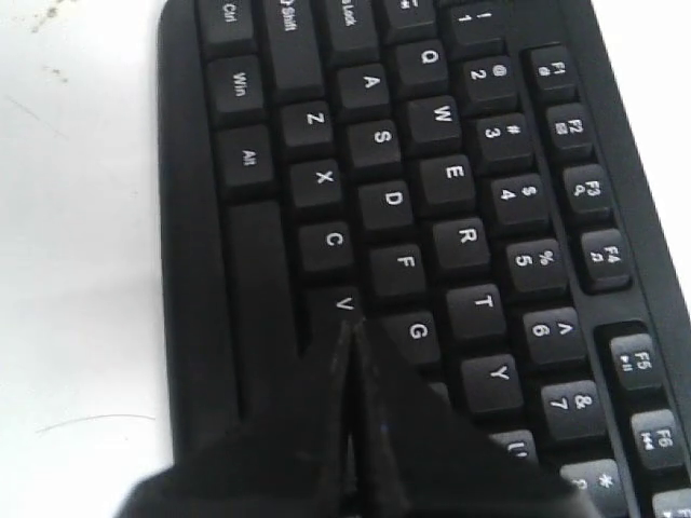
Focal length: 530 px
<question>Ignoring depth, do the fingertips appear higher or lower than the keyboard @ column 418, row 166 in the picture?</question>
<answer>Lower.</answer>
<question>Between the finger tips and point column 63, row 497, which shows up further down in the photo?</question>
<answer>Point column 63, row 497.</answer>
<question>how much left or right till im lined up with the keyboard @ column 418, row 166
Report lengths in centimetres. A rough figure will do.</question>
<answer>2 cm to the right.</answer>
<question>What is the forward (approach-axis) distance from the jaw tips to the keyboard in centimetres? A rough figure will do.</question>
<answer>Approximately 5 cm.</answer>
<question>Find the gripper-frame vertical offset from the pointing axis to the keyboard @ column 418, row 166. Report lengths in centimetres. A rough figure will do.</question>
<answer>4 cm up.</answer>
